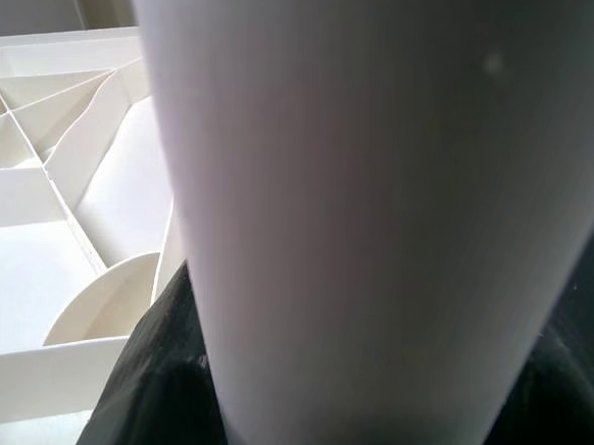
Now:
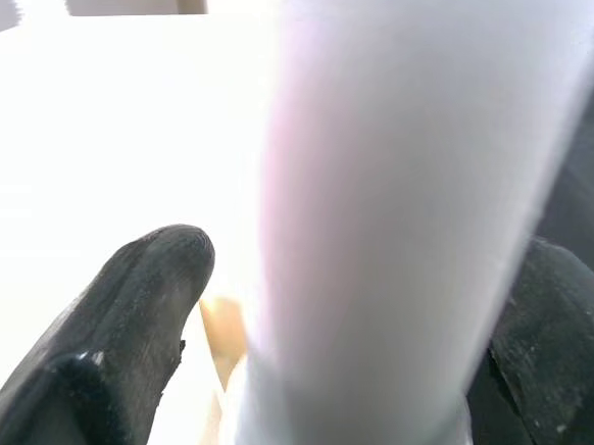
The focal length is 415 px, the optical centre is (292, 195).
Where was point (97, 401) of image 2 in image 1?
on the gripper
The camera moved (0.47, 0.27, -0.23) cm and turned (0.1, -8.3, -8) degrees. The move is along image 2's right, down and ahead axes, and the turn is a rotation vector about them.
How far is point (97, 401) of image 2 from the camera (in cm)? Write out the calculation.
Match in image 1: it moves with the camera, so can't triangulate
Estimated depth ≈ 5.7 cm
